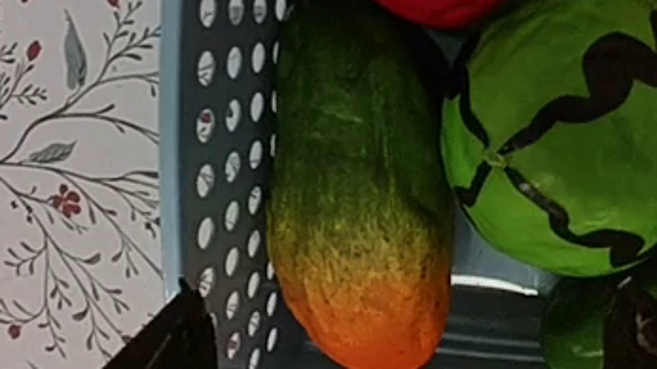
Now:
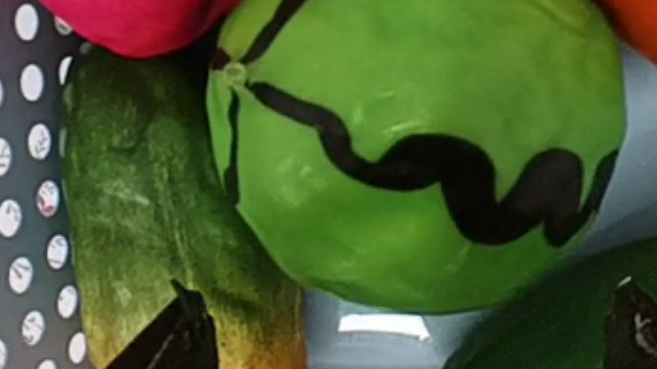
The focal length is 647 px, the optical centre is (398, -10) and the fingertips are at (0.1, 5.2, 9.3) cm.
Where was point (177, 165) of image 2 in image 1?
[391, 93]
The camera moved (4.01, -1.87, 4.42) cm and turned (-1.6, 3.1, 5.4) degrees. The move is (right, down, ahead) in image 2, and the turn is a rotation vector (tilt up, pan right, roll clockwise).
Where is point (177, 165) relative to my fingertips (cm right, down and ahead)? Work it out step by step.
Match in image 1: (391, 93)
Lens distortion: too large to triangulate
Estimated depth ≈ 13.5 cm
Right of the camera ≈ -5.0 cm
Down from the camera ≈ 3.9 cm
From the fingertips = (right, down, depth) - fingertips = (-5.0, 3.9, 13.5) - (0.1, 5.2, 9.3) = (-5.1, -1.3, 4.2) cm
Between the fingers? no
